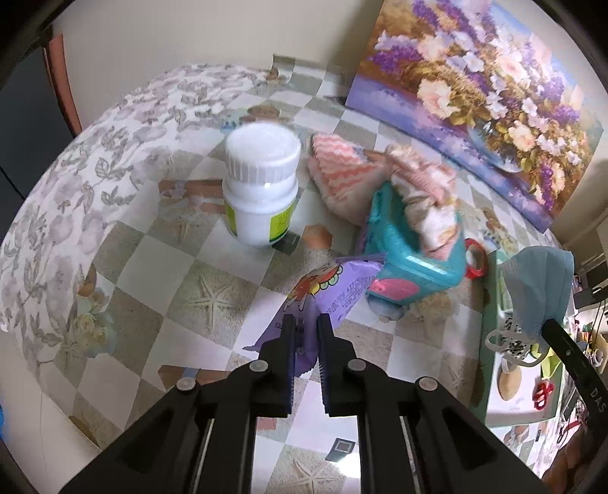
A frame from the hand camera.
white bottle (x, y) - (262, 186)
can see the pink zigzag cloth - 1.
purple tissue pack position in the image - (327, 293)
